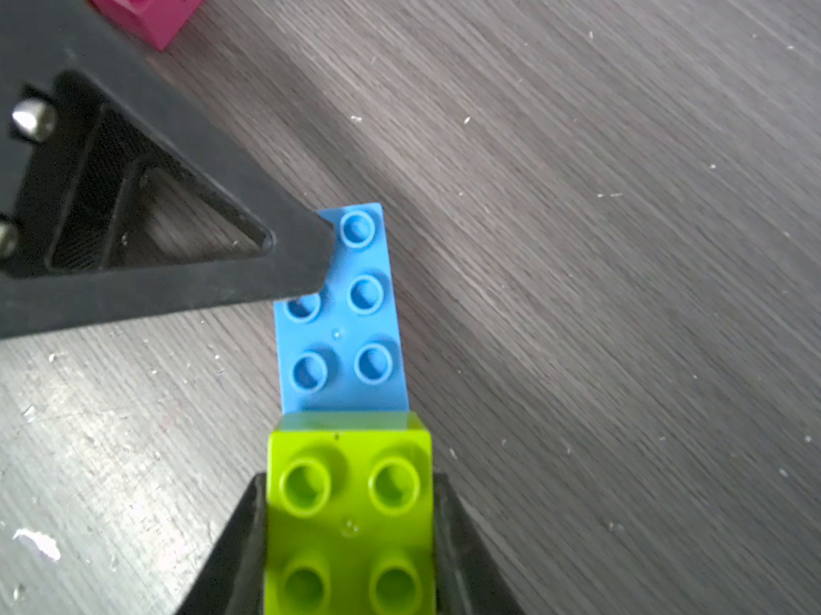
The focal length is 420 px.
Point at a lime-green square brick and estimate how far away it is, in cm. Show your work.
Position in the image: (349, 463)
Edge pixels: (267, 517), (431, 517)
Apparent span = 431 - 267 = 164 px
Physical span ≈ 3.1 cm
Distance = focal length * physical span / apparent span = 420 * 3.1 / 164 = 7.9 cm
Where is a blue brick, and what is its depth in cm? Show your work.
Position in the image: (336, 327)
Edge pixels: (275, 321), (395, 306)
Apparent span = sqrt((395 - 275)^2 + (321 - 306)^2) = 121 px
Physical span ≈ 3.0 cm
Distance = focal length * physical span / apparent span = 420 * 3.0 / 121 = 10.4 cm
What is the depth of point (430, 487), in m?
0.081
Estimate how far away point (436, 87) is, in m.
0.163
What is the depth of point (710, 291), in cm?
14.8
